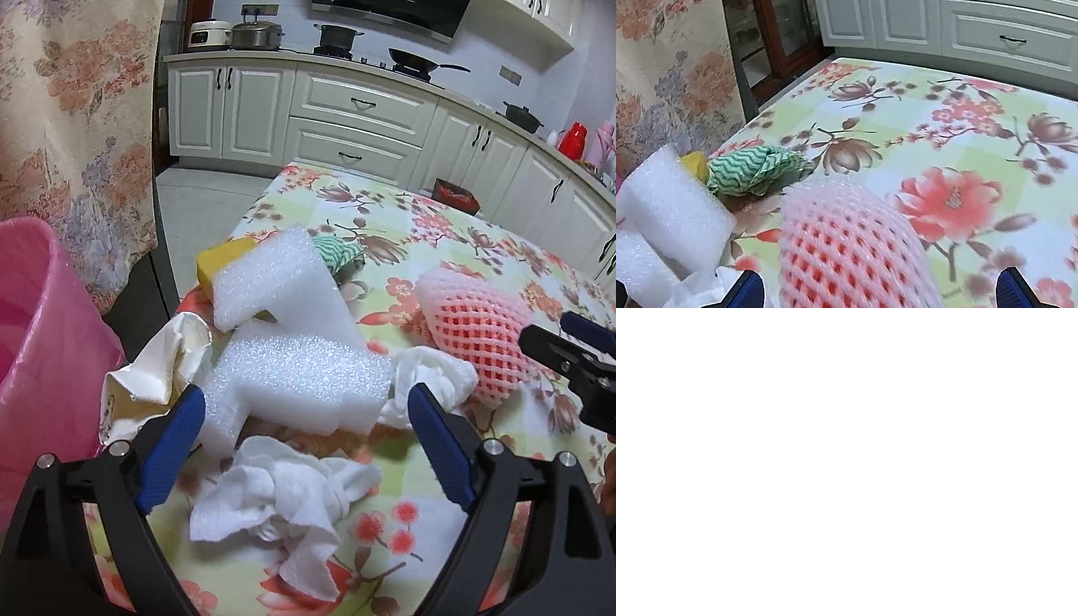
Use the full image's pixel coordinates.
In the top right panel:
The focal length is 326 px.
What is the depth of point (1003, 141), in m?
0.273
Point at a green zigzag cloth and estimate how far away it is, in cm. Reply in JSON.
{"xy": [753, 170], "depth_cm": 24.5}
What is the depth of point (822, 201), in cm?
17.7
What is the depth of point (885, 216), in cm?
15.9
